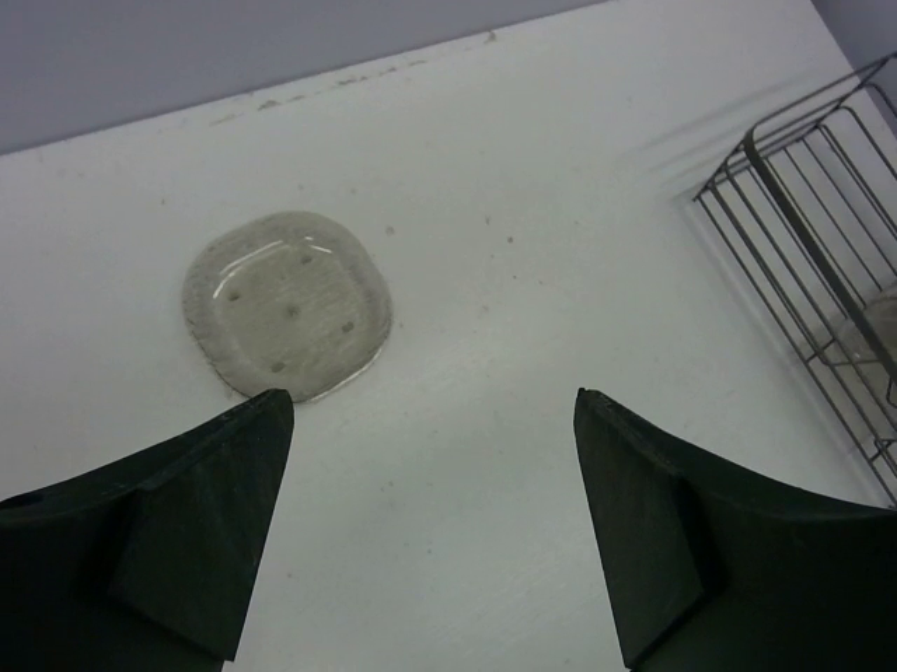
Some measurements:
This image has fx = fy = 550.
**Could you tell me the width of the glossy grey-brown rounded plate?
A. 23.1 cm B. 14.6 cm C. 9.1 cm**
B.

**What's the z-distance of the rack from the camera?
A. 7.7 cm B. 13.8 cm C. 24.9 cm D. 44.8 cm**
D.

